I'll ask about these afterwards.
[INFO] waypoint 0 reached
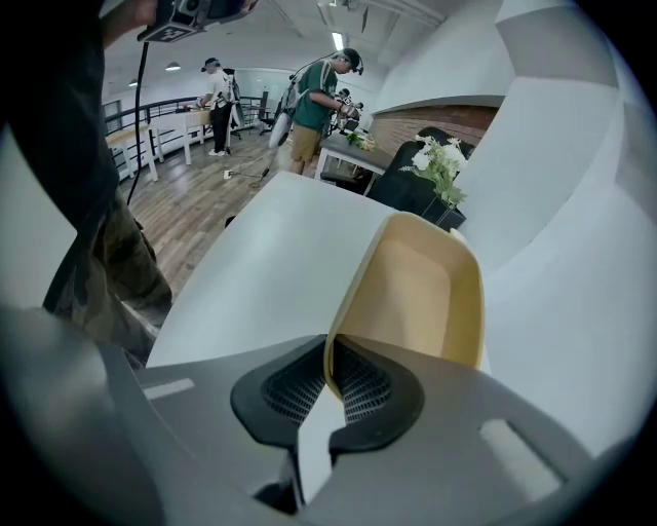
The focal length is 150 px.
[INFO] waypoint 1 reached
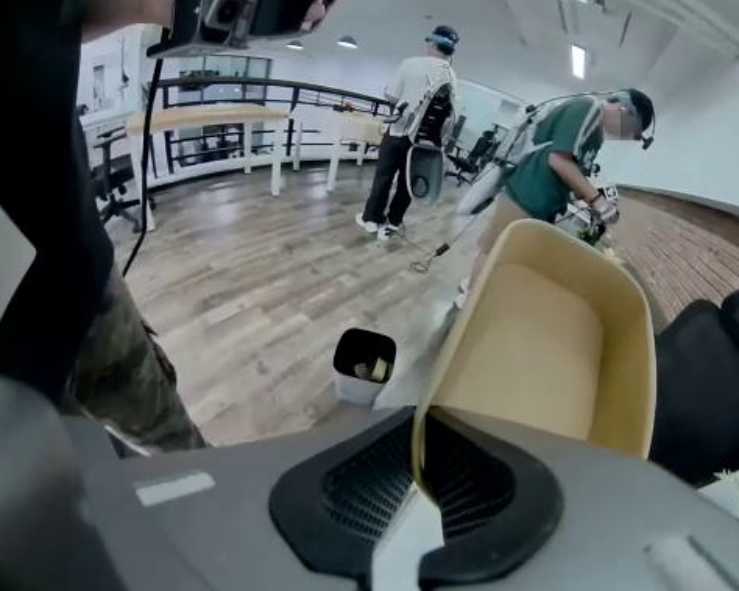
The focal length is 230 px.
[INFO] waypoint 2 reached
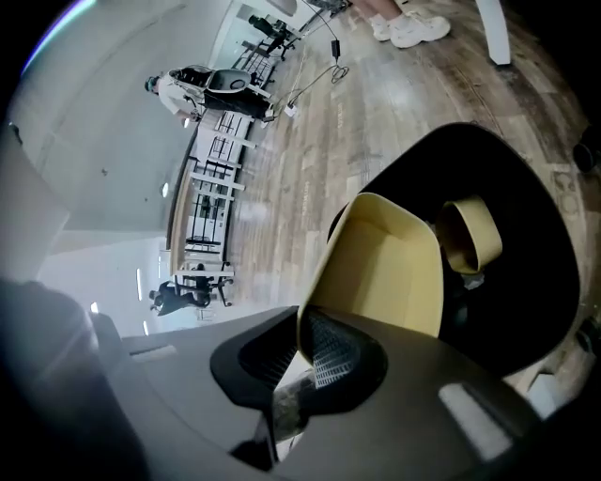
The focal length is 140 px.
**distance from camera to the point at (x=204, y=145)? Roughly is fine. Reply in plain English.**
The depth at the point at (x=204, y=145) is 57 inches.

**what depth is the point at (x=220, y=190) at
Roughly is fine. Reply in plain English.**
Along the camera's viewing axis, the point at (x=220, y=190) is 88 inches out.

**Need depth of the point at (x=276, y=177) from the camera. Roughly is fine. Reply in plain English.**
In camera coordinates, the point at (x=276, y=177) has a depth of 38 inches.

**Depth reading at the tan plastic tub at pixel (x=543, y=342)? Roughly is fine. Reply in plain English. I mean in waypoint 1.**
The tan plastic tub at pixel (x=543, y=342) lies at roughly 5 inches from the camera.

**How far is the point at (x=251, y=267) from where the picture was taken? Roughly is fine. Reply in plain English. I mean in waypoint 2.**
The distance between the camera and the point at (x=251, y=267) comes out to 46 inches.

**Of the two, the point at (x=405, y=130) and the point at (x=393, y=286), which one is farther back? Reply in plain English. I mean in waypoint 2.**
Checking the point at (x=405, y=130) against the point at (x=393, y=286), the farther from the camera turns out to be the point at (x=405, y=130).

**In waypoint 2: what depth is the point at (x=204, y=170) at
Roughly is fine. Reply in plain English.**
Measured from the camera, the point at (x=204, y=170) is 79 inches away.

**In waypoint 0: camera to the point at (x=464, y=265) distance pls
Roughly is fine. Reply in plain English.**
Judging by eye, the point at (x=464, y=265) is 6 inches from the camera.

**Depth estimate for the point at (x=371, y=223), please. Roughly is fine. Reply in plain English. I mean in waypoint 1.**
Judging by eye, the point at (x=371, y=223) is 77 inches from the camera.

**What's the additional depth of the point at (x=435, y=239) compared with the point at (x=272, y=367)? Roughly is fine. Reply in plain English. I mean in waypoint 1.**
The depth gap between the point at (x=272, y=367) and the farther point at (x=435, y=239) is 42 inches.

